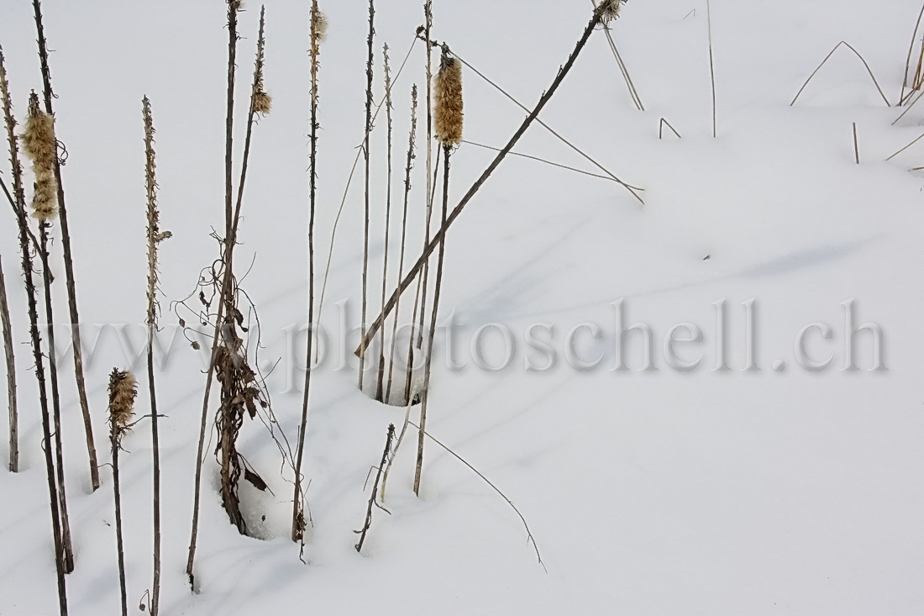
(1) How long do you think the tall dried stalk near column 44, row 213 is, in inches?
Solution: 16.5
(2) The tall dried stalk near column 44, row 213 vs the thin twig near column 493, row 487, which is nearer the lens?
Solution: tall dried stalk
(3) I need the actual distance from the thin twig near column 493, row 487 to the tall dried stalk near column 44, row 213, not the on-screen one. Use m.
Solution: 0.577
